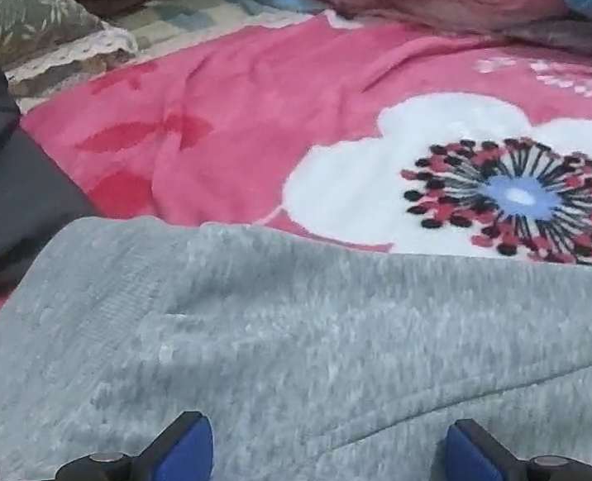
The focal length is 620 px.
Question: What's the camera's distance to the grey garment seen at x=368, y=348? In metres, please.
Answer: 0.169

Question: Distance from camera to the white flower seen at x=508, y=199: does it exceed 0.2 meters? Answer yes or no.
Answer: yes

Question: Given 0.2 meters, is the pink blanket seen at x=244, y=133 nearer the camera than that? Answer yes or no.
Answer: no

